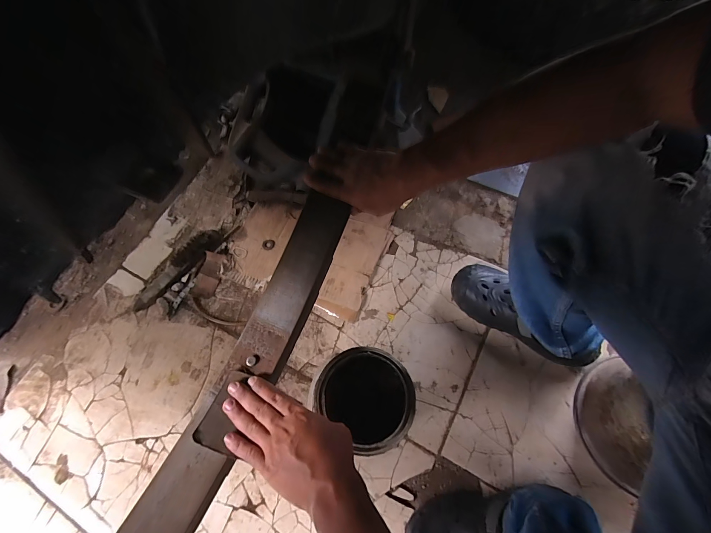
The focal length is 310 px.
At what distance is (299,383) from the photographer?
63.6cm

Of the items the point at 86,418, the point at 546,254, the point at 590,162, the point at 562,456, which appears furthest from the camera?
the point at 86,418

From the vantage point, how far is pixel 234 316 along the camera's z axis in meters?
0.695

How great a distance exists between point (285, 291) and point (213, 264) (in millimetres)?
377

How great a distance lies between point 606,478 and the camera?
527mm

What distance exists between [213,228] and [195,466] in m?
0.554

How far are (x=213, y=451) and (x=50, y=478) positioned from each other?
1.677 ft

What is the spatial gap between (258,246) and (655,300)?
687mm

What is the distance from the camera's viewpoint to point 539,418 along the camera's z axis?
1.899 feet

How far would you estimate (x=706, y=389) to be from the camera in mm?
316

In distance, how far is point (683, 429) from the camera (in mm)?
335

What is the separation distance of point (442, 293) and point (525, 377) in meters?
0.221

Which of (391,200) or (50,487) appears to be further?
(50,487)

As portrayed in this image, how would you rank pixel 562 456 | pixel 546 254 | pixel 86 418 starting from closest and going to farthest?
pixel 546 254 < pixel 562 456 < pixel 86 418

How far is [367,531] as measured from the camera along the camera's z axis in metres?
0.269

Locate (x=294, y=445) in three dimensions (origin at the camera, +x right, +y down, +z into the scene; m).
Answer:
(-0.064, 0.189, 0.331)

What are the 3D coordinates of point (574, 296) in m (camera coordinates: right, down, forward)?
(0.264, 0.036, 0.377)

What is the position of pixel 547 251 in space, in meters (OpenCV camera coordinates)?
(0.214, -0.017, 0.350)

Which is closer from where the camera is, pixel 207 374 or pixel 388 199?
pixel 388 199

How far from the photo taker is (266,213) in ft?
2.545

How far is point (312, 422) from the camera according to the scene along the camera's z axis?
0.353 meters

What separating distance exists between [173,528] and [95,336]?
540 millimetres

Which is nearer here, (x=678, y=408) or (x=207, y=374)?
(x=678, y=408)
